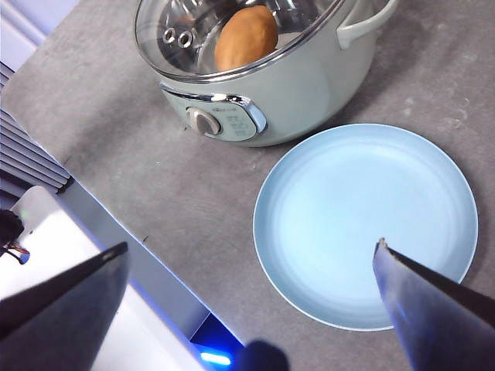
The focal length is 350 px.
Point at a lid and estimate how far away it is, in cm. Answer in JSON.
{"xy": [175, 31], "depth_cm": 40.3}
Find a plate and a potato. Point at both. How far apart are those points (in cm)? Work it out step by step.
Plate: pixel (360, 183), depth ≈ 36.1 cm
Potato: pixel (248, 38), depth ≈ 36.0 cm
Offset across the image ≈ 18.9 cm
Depth offset = 36.1 − 36.0 = 0.1 cm
Total distance = √(offset across the image² + depth offset²) = √(18.9² + 0.1²) = 18.9 cm
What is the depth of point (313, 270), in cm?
34.2
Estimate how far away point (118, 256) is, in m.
0.12
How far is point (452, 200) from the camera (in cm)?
31.8
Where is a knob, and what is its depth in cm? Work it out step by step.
Position in the image: (203, 123)
Edge pixels: (186, 111), (218, 132)
Span in pixels = √((218 − 186)² + (132 − 111)²) = 38 px
Actual span ≈ 3.9 cm
Depth = focal length × actual span / span in pixels = 350 × 3.9 / 38 = 35.9 cm
